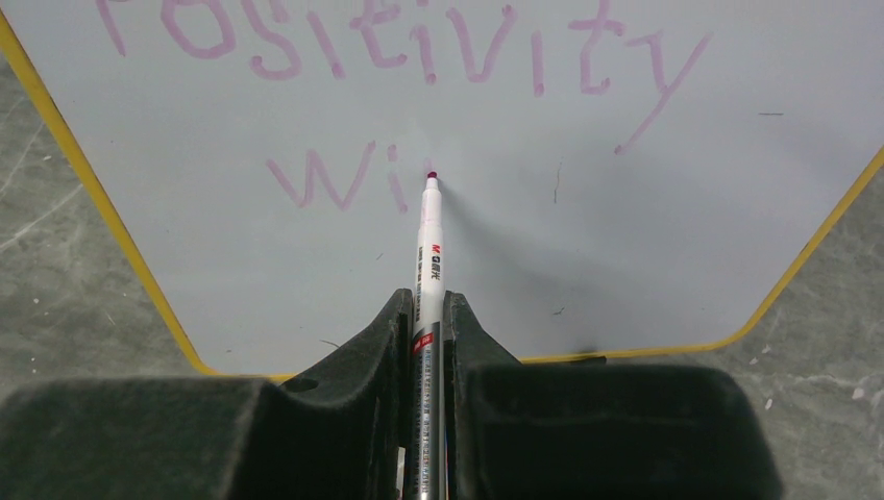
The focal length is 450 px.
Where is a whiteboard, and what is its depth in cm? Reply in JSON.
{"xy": [645, 134], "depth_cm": 18.1}
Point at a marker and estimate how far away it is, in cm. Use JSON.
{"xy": [424, 473], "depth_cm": 9.7}
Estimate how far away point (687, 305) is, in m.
0.262
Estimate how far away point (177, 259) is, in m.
0.206
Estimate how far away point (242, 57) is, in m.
0.150
